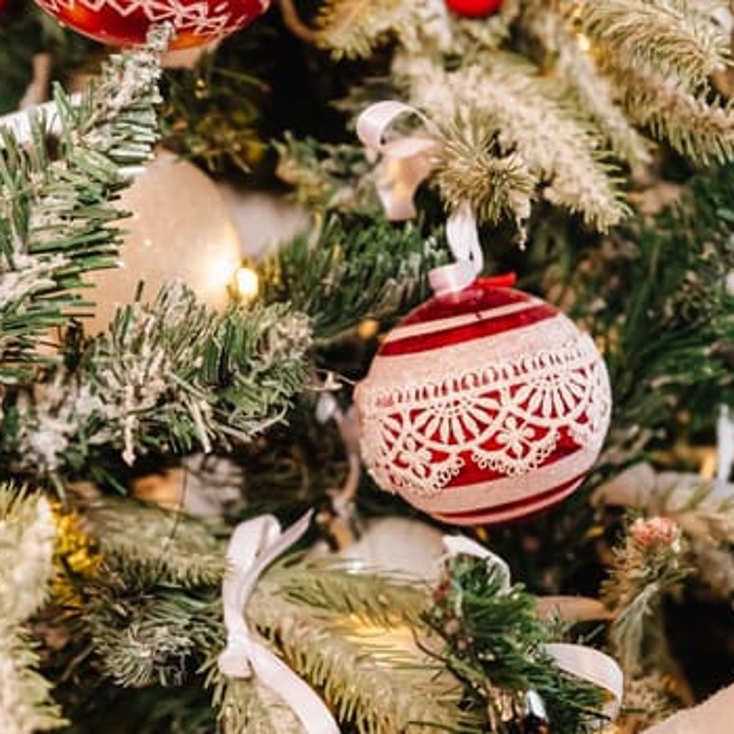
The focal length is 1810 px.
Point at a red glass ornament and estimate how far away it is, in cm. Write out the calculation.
Pixel: (483, 405)
Edge pixels: (363, 451), (602, 361)
Apparent size = sqrt((602 - 363)**2 + (451 - 361)**2) = 255 px
Actual size ~ 7.1 cm
Distance = focal length * actual size / apparent size = 1810 * 7.1 / 255 = 50.4 cm
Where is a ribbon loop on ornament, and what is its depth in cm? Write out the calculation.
Pixel: (403, 187)
Edge pixels: (370, 105), (470, 284)
Apparent size = sqrt((470 - 370)**2 + (284 - 105)**2) = 205 px
Actual size ~ 5.9 cm
Distance = focal length * actual size / apparent size = 1810 * 5.9 / 205 = 52.1 cm
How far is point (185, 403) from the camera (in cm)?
46.9
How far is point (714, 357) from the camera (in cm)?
61.0
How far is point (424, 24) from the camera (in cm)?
54.7
